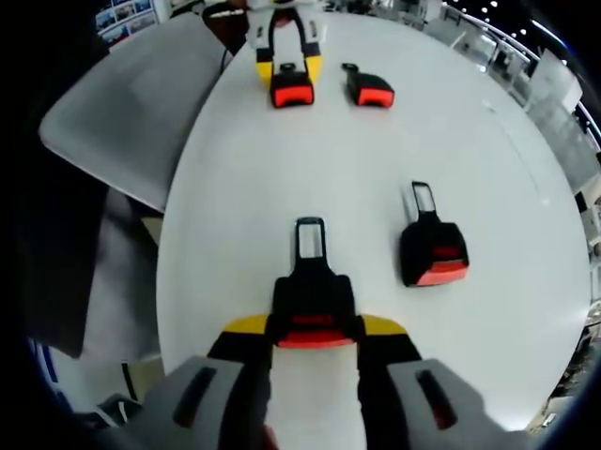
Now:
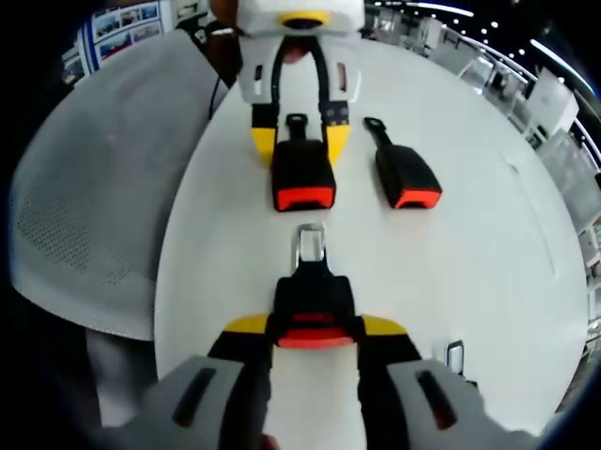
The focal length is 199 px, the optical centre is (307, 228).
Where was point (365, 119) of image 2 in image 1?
[343, 64]
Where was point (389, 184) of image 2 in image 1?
[353, 91]
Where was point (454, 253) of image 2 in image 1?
[413, 135]
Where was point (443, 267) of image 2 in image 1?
[404, 141]
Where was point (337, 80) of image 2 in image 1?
[310, 31]
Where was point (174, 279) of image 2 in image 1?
[195, 156]
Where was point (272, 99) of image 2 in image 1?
[269, 46]
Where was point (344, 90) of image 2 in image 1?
[315, 36]
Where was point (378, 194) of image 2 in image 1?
[348, 101]
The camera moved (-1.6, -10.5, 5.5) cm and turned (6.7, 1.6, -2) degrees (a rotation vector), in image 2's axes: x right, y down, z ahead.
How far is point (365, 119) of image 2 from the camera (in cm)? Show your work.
In image 1: (343, 64)
Lens distortion: too large to triangulate
Estimated depth ≈ 23.2 cm
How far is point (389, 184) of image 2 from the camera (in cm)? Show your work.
In image 1: (353, 91)
Lens distortion: too large to triangulate
Estimated depth ≈ 16.4 cm
